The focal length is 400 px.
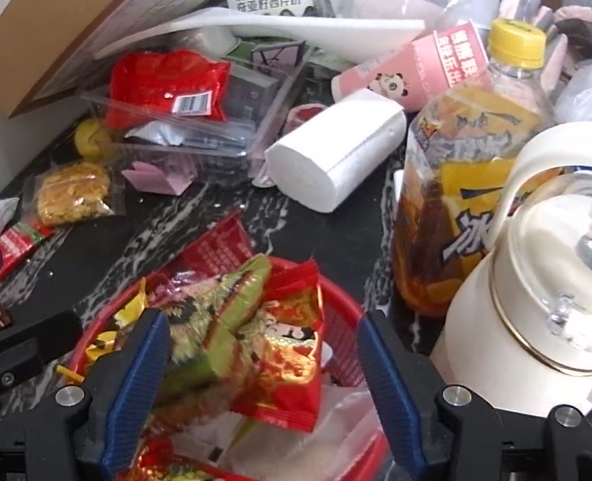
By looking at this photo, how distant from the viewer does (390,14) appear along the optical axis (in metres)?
0.43

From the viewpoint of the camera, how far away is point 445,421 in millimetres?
72

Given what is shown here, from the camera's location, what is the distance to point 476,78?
0.18 metres

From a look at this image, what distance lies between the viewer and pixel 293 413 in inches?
6.49

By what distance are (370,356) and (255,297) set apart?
3.20 inches

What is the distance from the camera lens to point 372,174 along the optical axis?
39.2cm

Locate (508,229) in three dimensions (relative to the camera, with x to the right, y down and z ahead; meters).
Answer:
(0.083, -0.003, 0.140)

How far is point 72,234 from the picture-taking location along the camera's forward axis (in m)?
0.35

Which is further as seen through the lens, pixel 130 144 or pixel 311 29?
pixel 130 144

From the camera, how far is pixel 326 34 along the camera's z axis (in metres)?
0.36

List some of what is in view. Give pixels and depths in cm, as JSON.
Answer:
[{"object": "green-and-red wrapped bar", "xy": [227, 321], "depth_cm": 15.6}, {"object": "cream lidded flask", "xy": [570, 288], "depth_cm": 11.1}]

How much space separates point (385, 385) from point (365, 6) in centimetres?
48.9

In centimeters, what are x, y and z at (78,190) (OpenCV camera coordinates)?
(-21.9, -4.9, 36.0)

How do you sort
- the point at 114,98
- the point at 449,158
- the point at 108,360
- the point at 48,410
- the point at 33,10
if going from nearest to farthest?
the point at 48,410 < the point at 108,360 < the point at 449,158 < the point at 33,10 < the point at 114,98

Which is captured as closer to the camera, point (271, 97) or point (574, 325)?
point (574, 325)

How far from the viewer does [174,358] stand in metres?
0.13

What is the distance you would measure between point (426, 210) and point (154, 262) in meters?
0.23

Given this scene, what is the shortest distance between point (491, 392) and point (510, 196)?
3.30 inches
